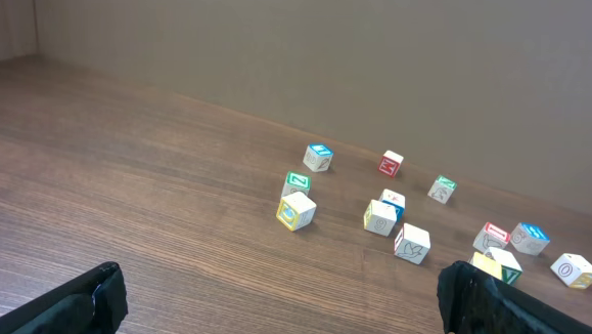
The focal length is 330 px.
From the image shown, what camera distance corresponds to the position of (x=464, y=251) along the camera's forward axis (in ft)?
1.428

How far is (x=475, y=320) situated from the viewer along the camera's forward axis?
8.5 centimetres

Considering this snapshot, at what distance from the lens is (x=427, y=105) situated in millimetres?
585

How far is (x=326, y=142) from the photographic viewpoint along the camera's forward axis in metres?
0.611

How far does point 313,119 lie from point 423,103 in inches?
7.74

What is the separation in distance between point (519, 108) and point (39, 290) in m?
0.690

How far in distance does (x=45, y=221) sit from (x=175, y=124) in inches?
10.04

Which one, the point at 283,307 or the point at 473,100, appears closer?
the point at 283,307

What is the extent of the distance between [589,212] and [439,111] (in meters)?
0.372

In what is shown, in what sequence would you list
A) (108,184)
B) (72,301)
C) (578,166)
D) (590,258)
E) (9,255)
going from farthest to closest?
(578,166)
(590,258)
(108,184)
(9,255)
(72,301)

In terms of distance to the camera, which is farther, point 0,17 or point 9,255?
point 0,17

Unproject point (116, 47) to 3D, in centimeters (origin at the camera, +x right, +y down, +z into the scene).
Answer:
(-33.2, -22.0, 59.8)

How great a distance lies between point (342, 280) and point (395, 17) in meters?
0.412

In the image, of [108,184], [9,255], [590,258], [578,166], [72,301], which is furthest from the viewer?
[578,166]

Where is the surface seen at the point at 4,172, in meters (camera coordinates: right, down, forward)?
(-0.303, 0.006, 0.335)

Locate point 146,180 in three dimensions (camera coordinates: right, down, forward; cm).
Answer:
(-17.5, 1.6, 38.4)

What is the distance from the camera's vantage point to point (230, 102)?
625 millimetres

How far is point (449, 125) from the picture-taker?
59.8cm

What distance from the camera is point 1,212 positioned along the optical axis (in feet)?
0.962

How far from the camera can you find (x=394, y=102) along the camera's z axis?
589 millimetres

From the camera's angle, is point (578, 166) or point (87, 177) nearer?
point (87, 177)

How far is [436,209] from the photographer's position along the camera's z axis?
0.510 meters

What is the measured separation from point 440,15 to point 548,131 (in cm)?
28.6
